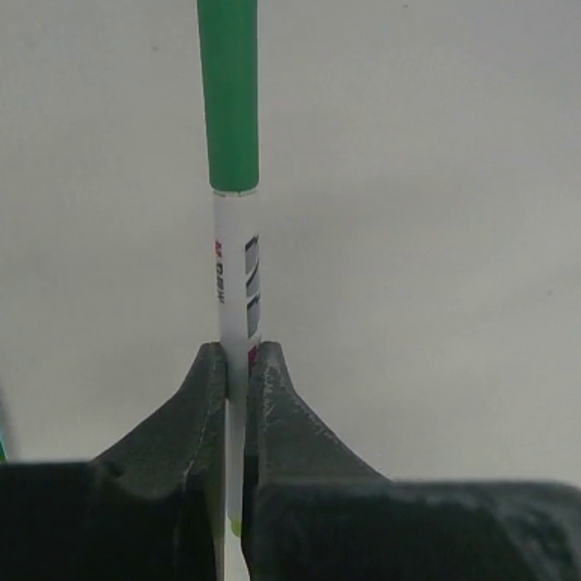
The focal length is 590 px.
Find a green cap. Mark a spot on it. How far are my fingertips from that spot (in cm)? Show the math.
Where the fingertips would meet: pixel (244, 355), depth: about 14.8 cm
Green cap: pixel (225, 2), depth: about 11.0 cm
Forward = object depth - fingertip depth = 11.0 - 14.8 = -3.8 cm
Right of the fingertips: about -0.2 cm
Down from the fingertips: about -7.3 cm
Distance = sqrt(forward^2 + right^2 + down^2) = sqrt((-3.8)^2 + (-0.2)^2 + (-7.3)^2) = 8.2 cm
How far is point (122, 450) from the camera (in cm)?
8.2
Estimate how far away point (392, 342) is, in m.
0.259
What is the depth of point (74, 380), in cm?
20.4
